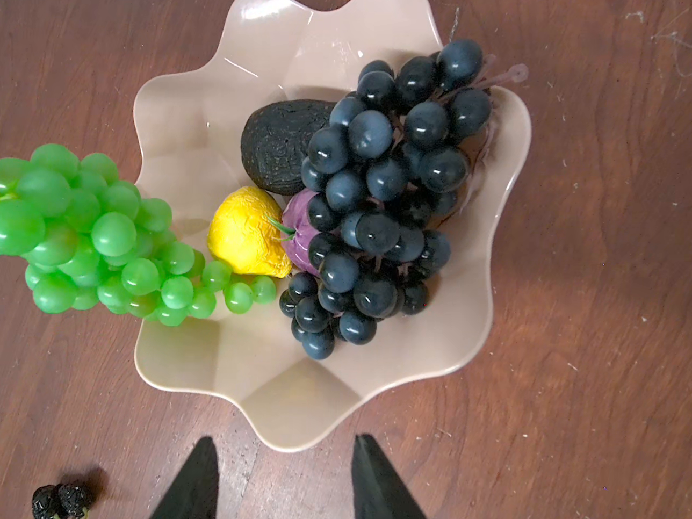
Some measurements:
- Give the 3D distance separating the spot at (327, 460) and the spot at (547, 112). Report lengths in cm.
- I'd say 24.6 cm.
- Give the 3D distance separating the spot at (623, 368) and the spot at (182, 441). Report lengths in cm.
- I'd say 28.2 cm.
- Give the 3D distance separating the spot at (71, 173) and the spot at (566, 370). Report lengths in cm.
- I'd say 27.1 cm.
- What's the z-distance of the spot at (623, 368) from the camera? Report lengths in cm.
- Roughly 21.5 cm from the viewpoint.
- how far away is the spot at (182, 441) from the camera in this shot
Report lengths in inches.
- Estimated at 10.4 in.
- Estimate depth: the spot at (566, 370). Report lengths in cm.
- That's 22.1 cm.
